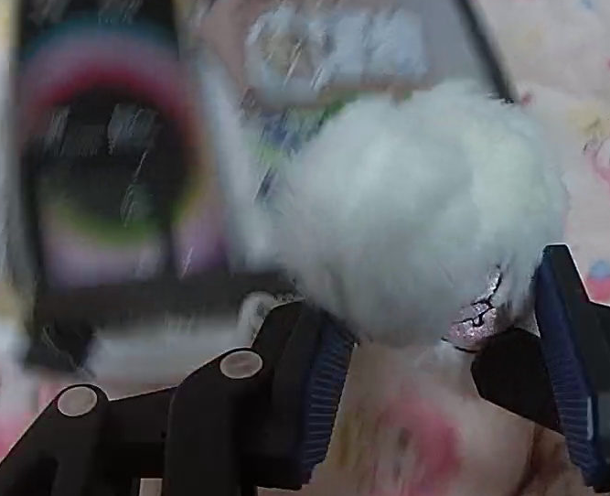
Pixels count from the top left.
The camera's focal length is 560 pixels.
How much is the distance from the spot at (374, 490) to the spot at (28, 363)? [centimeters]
18.2 cm
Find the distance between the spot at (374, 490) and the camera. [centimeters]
27.8 cm
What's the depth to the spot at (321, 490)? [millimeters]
266 mm
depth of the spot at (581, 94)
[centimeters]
42.8 cm
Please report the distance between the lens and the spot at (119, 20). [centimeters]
29.2 cm
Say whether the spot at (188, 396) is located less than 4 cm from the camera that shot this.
no
